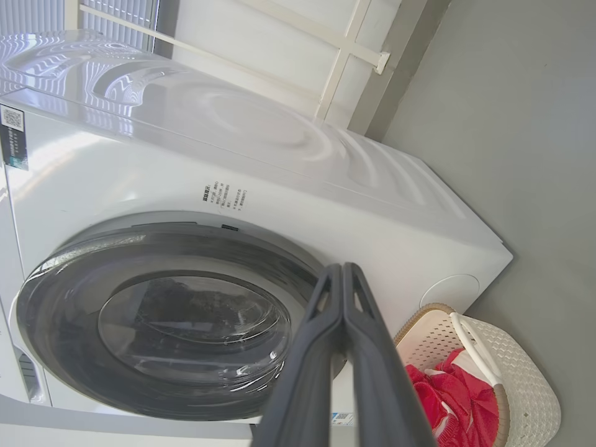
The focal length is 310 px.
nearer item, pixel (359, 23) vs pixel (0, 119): Pixel (0, 119).
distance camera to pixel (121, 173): 33.0 cm.
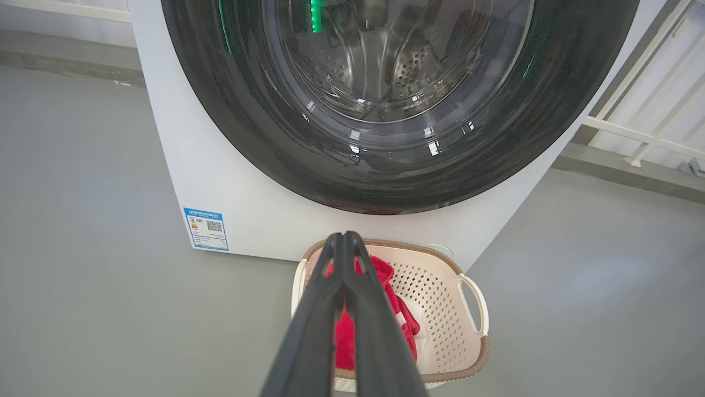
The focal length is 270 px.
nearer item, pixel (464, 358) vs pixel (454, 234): Pixel (464, 358).
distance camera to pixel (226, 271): 49.6 cm.
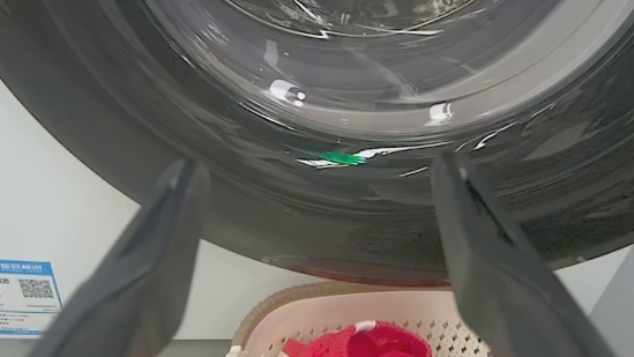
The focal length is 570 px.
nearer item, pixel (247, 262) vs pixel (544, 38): Pixel (544, 38).
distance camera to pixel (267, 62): 36.7 cm.
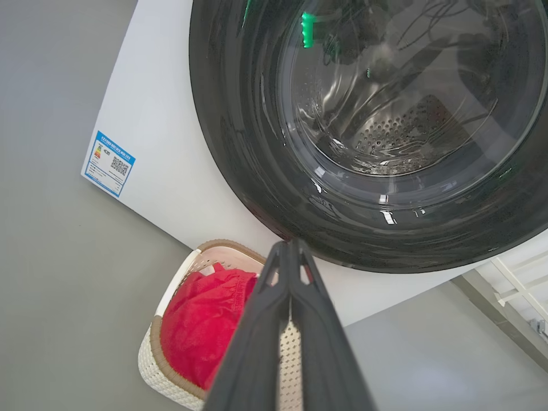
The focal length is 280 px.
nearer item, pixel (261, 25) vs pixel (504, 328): Pixel (261, 25).
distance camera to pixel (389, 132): 34.5 cm.
